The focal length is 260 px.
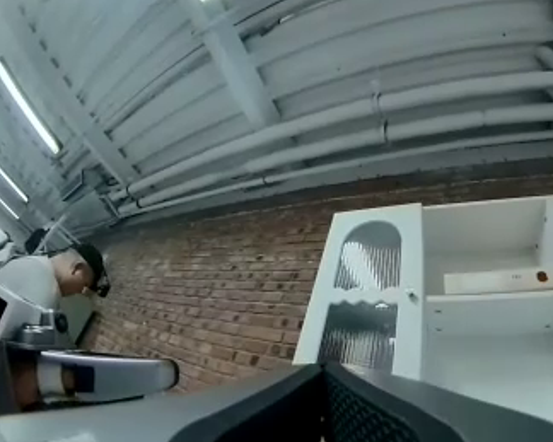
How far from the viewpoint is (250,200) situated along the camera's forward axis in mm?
1975

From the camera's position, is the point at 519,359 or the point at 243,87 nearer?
the point at 519,359

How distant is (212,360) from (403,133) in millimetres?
1394

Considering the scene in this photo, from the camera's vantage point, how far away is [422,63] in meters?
1.18

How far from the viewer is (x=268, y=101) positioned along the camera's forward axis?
1673 mm

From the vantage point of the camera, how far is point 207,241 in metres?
1.84

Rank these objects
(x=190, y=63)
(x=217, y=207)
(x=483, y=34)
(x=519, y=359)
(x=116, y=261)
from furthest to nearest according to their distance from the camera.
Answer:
(x=116, y=261), (x=217, y=207), (x=190, y=63), (x=483, y=34), (x=519, y=359)

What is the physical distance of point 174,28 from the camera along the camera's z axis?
1.54 meters

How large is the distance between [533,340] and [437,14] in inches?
59.56

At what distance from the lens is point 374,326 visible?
0.53 m

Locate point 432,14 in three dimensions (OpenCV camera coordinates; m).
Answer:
(0.737, -1.093, 0.983)

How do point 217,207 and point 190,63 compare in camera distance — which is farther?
point 217,207

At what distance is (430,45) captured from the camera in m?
1.09

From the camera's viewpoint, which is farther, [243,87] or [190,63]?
[190,63]

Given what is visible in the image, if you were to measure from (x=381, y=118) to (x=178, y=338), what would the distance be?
155.7 centimetres

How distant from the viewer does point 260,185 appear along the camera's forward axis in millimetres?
1781

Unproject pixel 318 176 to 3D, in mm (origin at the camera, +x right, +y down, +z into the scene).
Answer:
(260, -285, 1616)

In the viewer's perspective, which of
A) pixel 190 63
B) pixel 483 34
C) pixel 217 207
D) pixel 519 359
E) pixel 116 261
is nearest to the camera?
pixel 519 359

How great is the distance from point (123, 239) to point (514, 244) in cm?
337.7

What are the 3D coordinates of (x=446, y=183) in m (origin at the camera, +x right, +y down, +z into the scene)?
(0.849, -0.208, 1.125)

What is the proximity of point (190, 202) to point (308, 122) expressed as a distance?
143.0 cm

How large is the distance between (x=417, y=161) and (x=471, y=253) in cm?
71.1

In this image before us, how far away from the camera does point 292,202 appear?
1.67 m
